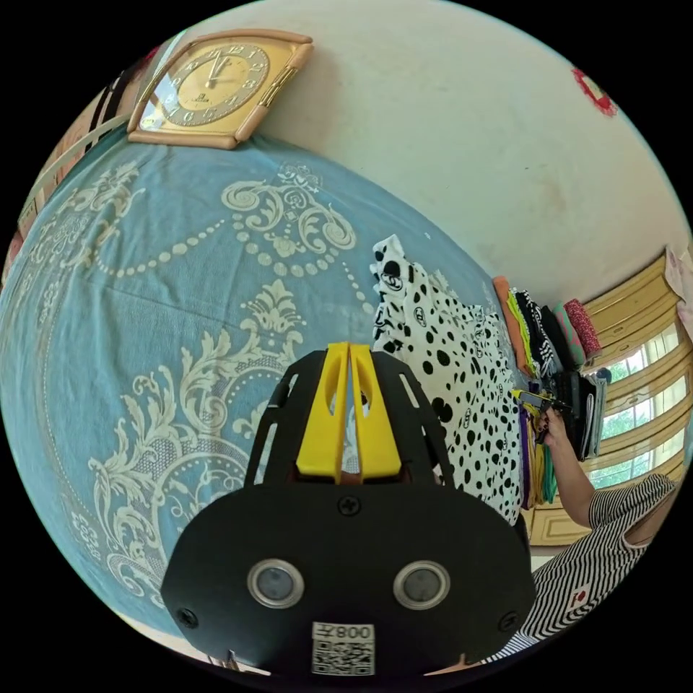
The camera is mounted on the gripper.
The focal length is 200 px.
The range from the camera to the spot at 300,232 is 27.8 centimeters.
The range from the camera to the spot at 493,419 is 40.4 centimeters.
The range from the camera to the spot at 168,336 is 15.0 centimeters.
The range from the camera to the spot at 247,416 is 17.1 centimeters.
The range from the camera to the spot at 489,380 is 44.0 centimeters.
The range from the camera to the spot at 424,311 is 35.3 centimeters.
